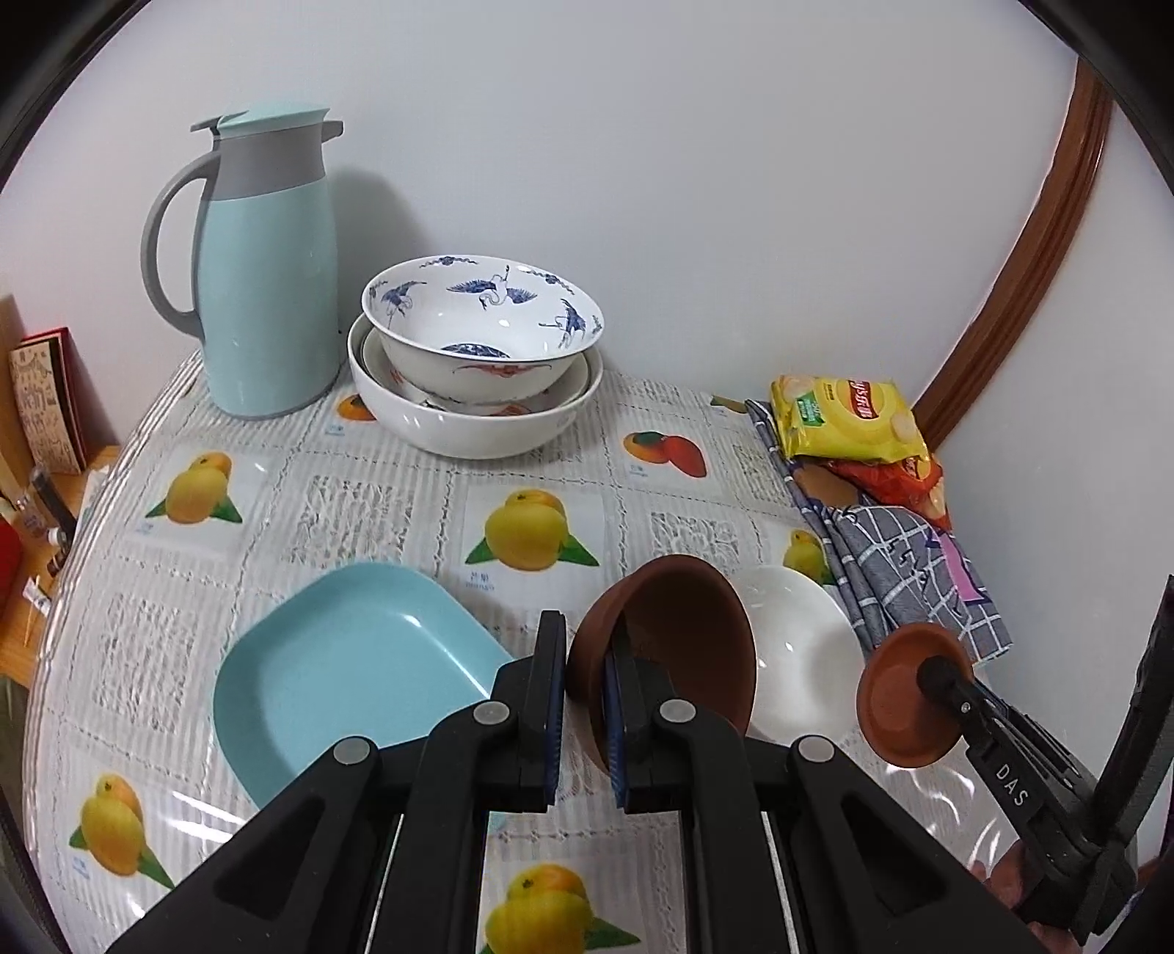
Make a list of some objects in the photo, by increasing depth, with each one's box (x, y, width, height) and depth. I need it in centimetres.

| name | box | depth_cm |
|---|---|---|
| light blue tray | [213, 563, 298, 244] | 20.5 |
| white bowl | [731, 565, 133, 180] | 26.3 |
| white bowl | [348, 316, 254, 143] | 26.6 |
| gray patterned cloth | [746, 401, 266, 261] | 31.5 |
| white bowl | [362, 255, 242, 149] | 36.7 |
| yellow chip bag | [771, 375, 158, 88] | 41.0 |
| red snack bag | [823, 454, 129, 77] | 42.3 |

